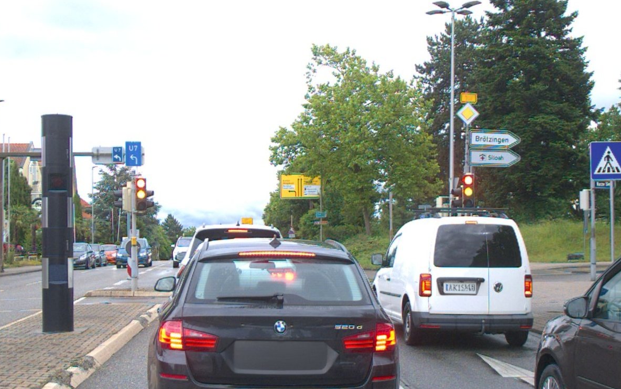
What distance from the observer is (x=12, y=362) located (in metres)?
9.06

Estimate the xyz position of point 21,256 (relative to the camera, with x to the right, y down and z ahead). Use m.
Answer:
(-18.70, 3.85, 53.76)

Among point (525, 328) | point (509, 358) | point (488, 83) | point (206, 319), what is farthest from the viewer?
point (488, 83)

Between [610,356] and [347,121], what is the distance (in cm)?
4857

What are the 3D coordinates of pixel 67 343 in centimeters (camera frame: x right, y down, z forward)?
(-313, 183, 1069)

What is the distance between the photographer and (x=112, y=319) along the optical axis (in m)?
14.1

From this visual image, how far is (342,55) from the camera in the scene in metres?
55.9

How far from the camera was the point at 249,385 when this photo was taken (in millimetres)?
5344

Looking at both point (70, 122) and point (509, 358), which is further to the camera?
point (70, 122)

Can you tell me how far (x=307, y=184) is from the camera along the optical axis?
7071 cm

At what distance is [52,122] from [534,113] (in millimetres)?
52508

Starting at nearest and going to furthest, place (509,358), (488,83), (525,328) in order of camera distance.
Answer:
(509,358), (525,328), (488,83)

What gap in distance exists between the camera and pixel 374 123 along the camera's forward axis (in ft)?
171

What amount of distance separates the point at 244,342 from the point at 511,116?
56.5 metres

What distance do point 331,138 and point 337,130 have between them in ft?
6.69

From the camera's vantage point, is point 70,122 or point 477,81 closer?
point 70,122

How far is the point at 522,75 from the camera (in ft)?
196

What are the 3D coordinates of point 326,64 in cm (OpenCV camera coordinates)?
(102, -808, 5578)

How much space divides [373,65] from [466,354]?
47.6m

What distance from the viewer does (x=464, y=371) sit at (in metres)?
9.75

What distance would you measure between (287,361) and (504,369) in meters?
5.22

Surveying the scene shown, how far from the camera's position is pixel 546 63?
59.2 meters

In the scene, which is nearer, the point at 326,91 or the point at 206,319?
the point at 206,319
